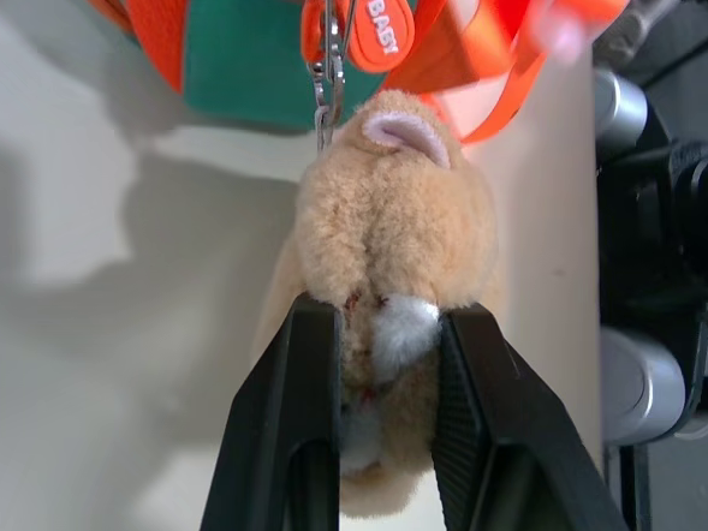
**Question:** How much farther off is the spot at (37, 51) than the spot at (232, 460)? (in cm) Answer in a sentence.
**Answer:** Along the viewing axis, the spot at (37, 51) lies beyond the spot at (232, 460) by 11.7 centimeters.

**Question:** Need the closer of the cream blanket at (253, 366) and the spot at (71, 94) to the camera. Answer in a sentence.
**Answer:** This image doesn't seem to have a cream blanket in it.

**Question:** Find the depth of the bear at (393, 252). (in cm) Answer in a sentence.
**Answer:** The bear at (393, 252) lies at roughly 8.2 centimeters from the camera.

